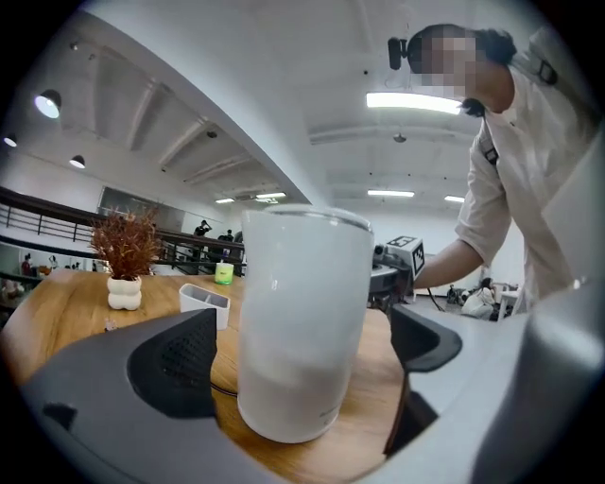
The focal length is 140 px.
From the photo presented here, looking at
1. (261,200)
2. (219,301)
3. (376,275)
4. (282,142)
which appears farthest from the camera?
(261,200)

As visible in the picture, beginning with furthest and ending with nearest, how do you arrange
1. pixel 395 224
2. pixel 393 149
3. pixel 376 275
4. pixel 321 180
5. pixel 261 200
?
pixel 261 200
pixel 395 224
pixel 321 180
pixel 393 149
pixel 376 275

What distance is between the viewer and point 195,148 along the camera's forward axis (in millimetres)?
3254

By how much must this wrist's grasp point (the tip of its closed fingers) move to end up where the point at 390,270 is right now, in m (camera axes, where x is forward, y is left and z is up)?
(0.108, -0.137, 0.003)

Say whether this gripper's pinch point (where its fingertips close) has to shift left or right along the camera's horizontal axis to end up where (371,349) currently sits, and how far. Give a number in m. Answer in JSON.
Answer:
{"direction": "right", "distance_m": 0.170}

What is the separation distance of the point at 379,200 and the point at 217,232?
7436mm

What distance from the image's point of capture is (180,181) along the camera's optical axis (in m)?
4.72

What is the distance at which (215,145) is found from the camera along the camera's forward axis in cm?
319.5

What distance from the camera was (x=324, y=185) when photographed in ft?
13.27

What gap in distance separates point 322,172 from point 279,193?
69.28 inches

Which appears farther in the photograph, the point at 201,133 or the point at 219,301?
the point at 201,133

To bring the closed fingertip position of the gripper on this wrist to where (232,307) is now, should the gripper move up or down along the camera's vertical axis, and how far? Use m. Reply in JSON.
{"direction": "down", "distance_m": 0.189}

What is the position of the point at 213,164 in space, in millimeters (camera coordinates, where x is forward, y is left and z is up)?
(4001, 3095, 2581)

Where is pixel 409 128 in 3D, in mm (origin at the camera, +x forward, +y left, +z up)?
(1922, -1997, 2163)

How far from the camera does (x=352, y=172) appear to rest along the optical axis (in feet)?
12.54

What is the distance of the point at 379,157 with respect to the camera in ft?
9.88

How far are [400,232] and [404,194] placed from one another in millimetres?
1634

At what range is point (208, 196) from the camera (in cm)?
612.8

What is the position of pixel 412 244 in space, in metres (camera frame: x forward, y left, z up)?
(0.239, -0.208, -0.006)

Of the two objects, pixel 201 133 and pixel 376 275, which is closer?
pixel 376 275

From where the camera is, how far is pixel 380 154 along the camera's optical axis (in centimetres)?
291.5

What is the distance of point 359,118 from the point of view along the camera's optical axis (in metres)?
2.20

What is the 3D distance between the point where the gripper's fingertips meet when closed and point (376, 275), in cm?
13.7

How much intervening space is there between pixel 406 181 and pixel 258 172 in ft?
15.30

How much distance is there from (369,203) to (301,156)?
3343 millimetres

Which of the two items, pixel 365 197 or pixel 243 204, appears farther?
pixel 243 204

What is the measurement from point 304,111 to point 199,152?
3.50 metres
